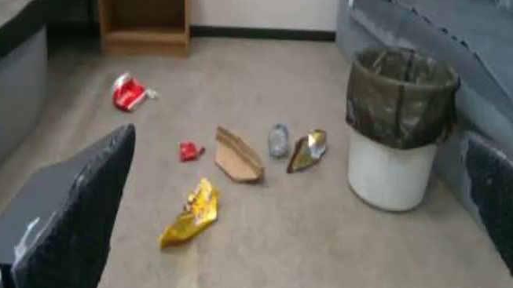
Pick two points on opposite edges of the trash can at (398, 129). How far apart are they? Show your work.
Actual span ~ 22.5 cm
Edges: (349, 125), (448, 134)
Span in the image = sqrt((448 - 349)**2 + (134 - 125)**2) = 99 px
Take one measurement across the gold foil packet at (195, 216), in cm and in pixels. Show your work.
Actual span ~ 14.3 cm
Edges: (176, 244), (215, 189)
Span in the image = sqrt((215 - 176)**2 + (244 - 189)**2) = 67 px
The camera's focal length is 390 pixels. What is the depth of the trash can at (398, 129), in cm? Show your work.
Distance from the camera = focal length * actual span / span in the image = 390 * 22.5 / 99 = 88.6 cm
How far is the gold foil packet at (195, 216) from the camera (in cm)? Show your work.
Distance from the camera = focal length * actual span / span in the image = 390 * 14.3 / 67 = 83.2 cm
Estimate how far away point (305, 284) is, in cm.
75.7
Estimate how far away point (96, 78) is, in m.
1.513
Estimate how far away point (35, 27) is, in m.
1.234
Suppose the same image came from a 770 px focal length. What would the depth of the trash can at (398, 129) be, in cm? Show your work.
Distance from the camera = focal length * actual span / span in the image = 770 * 22.5 / 99 = 175.0 cm
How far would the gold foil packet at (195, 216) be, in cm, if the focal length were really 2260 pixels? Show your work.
Distance from the camera = focal length * actual span / span in the image = 2260 * 14.3 / 67 = 482.4 cm
